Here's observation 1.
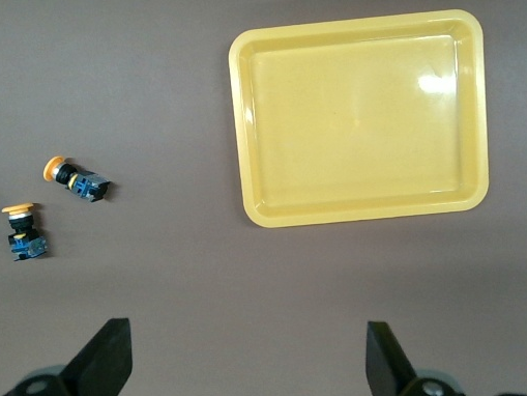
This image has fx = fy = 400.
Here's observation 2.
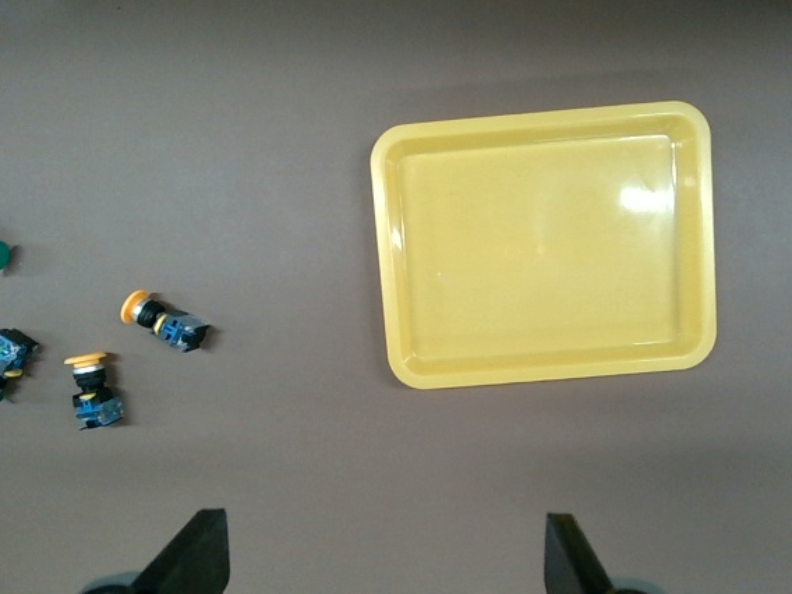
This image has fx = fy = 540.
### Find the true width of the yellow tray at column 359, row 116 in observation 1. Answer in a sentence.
It measures about 33.6 cm.

